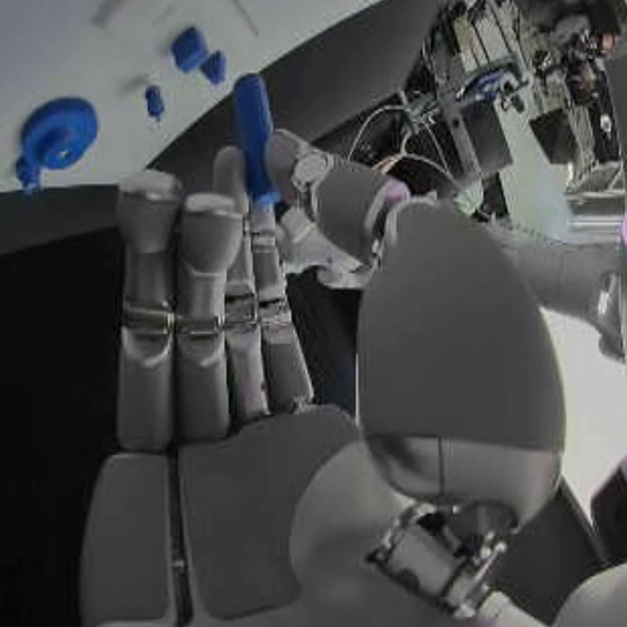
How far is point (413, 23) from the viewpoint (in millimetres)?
265

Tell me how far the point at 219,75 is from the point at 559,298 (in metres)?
0.54

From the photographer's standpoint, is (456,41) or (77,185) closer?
(77,185)

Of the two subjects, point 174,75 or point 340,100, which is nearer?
point 174,75

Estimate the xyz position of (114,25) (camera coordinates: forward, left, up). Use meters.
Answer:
(0.092, 0.118, 0.125)

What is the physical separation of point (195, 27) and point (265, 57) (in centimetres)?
10.5

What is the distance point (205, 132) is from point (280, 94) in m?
0.11

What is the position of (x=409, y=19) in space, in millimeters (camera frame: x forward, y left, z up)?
(251, -129, 302)

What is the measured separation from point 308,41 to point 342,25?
1.62 inches

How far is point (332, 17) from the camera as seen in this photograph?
0.20m

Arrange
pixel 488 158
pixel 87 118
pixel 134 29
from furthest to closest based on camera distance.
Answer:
pixel 488 158, pixel 87 118, pixel 134 29

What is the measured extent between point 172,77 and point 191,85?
2.8 cm

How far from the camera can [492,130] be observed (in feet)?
3.39

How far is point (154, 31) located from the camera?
0.12 meters

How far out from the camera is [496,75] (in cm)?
91.0

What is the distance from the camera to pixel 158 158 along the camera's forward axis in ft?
0.95

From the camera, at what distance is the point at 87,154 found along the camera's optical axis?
0.598 feet

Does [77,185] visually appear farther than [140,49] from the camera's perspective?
Yes

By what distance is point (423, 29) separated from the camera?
0.29 metres

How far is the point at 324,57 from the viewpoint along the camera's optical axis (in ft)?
0.89

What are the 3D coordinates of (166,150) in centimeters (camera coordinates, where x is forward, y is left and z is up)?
(28.4, 18.7, 15.7)

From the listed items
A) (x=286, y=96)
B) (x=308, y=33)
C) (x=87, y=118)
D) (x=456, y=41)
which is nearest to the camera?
(x=87, y=118)

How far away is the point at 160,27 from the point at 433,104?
1297mm
